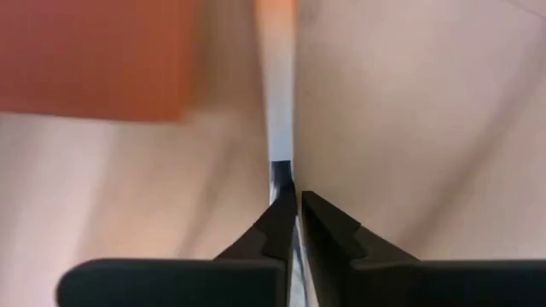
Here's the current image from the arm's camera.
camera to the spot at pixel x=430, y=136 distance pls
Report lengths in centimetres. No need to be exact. About 9 centimetres from the camera.
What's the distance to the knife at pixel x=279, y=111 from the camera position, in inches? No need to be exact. The depth is 4 inches.
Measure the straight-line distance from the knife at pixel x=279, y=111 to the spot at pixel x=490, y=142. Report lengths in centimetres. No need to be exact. Roughly 7 centimetres in a straight line.
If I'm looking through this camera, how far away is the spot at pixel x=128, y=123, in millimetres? 99 millimetres.
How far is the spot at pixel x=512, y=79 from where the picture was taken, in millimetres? The spot at pixel x=512, y=79 sits about 87 millimetres away.
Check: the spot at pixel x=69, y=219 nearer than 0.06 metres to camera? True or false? False.
